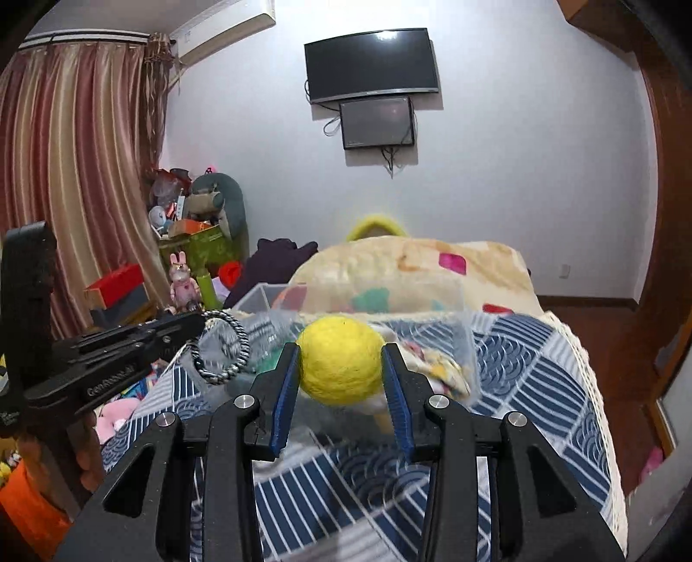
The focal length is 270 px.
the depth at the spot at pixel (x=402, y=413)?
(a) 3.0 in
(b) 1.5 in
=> (a)
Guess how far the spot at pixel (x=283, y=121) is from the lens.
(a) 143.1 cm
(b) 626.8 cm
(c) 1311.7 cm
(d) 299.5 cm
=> (a)
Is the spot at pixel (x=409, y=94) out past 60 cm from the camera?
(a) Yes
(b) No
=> (a)
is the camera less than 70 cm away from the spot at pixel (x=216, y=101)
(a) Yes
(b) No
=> (b)
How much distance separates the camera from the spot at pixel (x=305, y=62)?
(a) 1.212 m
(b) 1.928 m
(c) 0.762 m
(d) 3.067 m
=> (a)
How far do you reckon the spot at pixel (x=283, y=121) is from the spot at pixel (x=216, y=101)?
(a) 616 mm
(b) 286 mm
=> (a)
